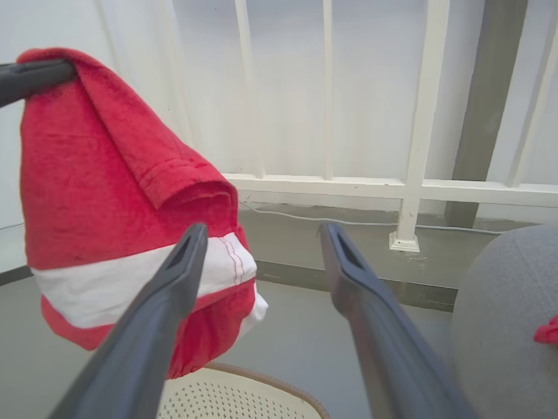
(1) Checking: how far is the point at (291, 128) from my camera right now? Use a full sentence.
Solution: Along the camera's viewing axis, the point at (291, 128) is 39.3 inches out.
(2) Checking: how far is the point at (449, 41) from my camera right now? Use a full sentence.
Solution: Along the camera's viewing axis, the point at (449, 41) is 30.2 inches out.
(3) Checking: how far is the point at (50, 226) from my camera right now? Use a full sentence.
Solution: Along the camera's viewing axis, the point at (50, 226) is 5.7 inches out.
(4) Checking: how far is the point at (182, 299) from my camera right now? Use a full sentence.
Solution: Along the camera's viewing axis, the point at (182, 299) is 3.2 inches out.
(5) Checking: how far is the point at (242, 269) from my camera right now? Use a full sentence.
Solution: Along the camera's viewing axis, the point at (242, 269) is 7.5 inches out.
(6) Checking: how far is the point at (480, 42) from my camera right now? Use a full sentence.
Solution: Along the camera's viewing axis, the point at (480, 42) is 28.4 inches out.
